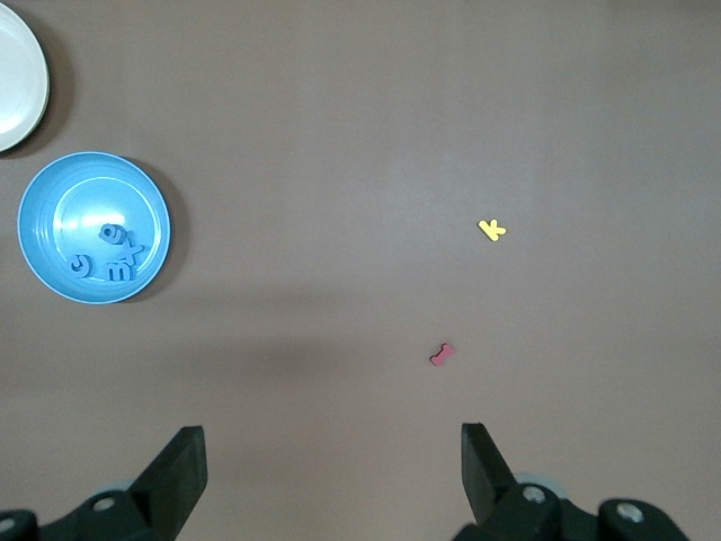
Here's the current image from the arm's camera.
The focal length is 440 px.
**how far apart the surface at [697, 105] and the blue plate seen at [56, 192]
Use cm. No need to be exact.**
approximately 87 cm

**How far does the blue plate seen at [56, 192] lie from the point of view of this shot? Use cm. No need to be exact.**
approximately 57 cm

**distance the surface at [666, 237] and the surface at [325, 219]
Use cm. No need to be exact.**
approximately 47 cm

